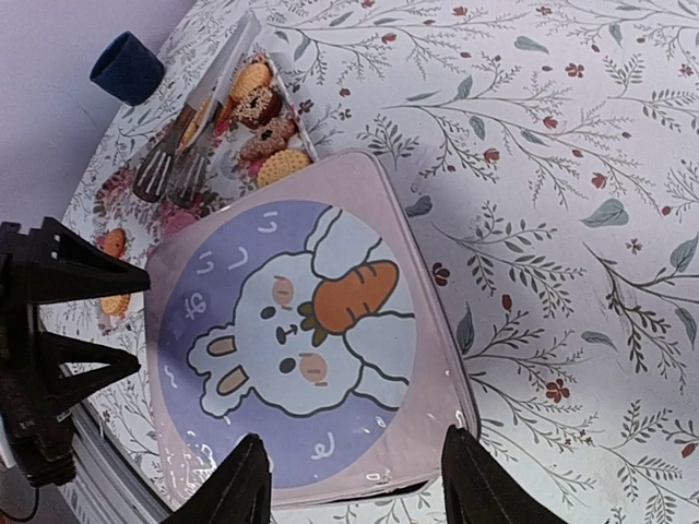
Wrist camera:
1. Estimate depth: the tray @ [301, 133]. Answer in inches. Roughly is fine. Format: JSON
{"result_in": 12}
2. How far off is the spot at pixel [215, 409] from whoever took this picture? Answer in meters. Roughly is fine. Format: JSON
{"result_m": 0.19}
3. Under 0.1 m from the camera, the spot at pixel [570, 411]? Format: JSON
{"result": false}
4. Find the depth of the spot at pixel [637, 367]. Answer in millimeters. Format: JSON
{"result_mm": 168}
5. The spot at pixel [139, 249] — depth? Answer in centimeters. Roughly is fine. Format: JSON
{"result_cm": 36}
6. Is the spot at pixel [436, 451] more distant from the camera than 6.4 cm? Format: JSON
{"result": true}
